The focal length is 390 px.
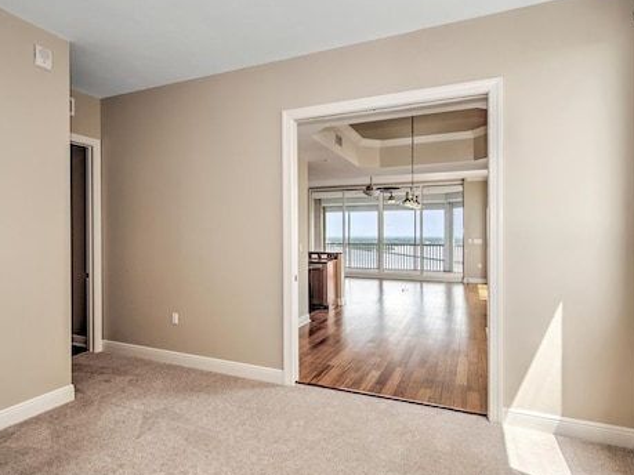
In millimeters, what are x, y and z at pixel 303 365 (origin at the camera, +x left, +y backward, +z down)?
(147, -3663, 1211)

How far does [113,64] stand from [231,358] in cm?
273

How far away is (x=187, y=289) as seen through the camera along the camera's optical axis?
3.52 metres

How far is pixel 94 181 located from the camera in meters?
3.84

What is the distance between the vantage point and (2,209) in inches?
92.7

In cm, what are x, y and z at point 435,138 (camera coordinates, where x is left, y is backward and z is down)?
(-214, -725, -181)

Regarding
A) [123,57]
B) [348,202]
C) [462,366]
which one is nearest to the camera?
[123,57]

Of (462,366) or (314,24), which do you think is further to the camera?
(462,366)

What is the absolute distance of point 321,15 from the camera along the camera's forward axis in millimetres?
2544

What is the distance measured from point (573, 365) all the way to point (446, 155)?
17.4 ft

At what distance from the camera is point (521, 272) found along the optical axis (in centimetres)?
258

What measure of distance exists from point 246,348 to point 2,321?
177 cm

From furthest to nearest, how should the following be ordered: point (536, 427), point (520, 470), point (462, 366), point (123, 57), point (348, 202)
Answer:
point (348, 202)
point (462, 366)
point (123, 57)
point (536, 427)
point (520, 470)

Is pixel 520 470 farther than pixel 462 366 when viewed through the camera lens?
No

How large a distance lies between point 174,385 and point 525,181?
9.78ft

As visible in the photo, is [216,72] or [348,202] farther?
[348,202]

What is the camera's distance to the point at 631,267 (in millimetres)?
2369

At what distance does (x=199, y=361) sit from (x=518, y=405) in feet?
8.29

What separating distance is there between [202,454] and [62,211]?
6.57ft

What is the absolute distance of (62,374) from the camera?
9.01ft

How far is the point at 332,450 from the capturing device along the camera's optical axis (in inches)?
87.3

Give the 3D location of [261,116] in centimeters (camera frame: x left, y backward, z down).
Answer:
(48, -323, -103)

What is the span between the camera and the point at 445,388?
10.4 ft
